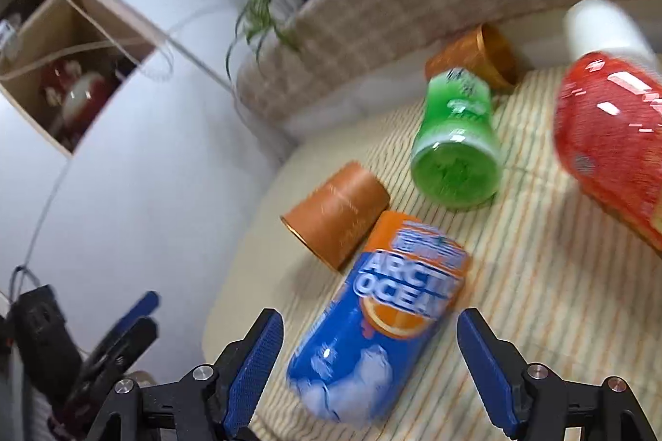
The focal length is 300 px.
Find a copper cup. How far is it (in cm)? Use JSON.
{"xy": [342, 208], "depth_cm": 24.3}
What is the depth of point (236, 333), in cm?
34.5
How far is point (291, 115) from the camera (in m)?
0.529
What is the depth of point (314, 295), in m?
0.281
